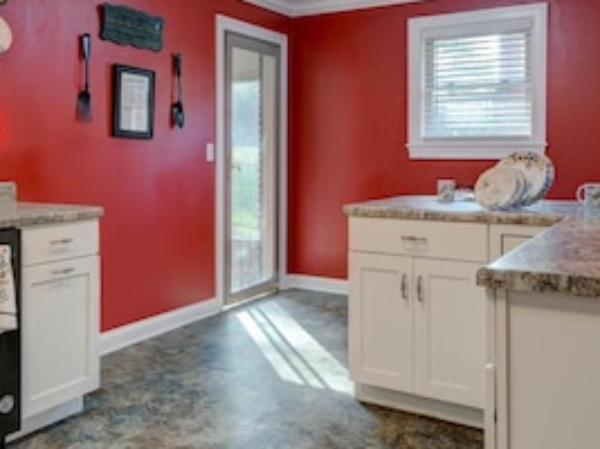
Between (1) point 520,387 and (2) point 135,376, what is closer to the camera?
(1) point 520,387

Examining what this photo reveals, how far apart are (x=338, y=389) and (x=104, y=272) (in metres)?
1.42

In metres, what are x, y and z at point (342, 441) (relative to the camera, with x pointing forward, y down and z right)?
(2.77, 0.83, 0.15)

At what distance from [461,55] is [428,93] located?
35 centimetres

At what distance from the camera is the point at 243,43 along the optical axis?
4813 millimetres

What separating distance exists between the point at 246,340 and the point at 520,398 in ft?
9.64

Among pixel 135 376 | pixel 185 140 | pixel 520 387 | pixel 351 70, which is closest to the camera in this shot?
pixel 520 387

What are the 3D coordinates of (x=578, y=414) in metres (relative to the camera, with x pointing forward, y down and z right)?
(1.24, 0.31, 0.46)

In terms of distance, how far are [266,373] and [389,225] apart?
1.06 meters

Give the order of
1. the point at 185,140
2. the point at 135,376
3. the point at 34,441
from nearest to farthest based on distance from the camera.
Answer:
1. the point at 34,441
2. the point at 135,376
3. the point at 185,140

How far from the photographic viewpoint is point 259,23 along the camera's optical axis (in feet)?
16.3

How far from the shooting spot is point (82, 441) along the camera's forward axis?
263cm

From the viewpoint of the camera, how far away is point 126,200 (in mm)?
3856

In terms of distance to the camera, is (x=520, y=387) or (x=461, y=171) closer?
(x=520, y=387)

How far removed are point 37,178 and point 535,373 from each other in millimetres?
2685

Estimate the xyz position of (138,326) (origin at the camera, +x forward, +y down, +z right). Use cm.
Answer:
(398, 59, -96)

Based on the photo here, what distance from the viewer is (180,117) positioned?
4.19 metres

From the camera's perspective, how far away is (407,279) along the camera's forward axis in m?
3.00

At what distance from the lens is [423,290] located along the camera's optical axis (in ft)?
9.74

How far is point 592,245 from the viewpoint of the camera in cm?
164

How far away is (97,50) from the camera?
354 centimetres

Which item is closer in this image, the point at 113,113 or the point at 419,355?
the point at 419,355

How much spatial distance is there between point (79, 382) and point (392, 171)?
9.89 feet
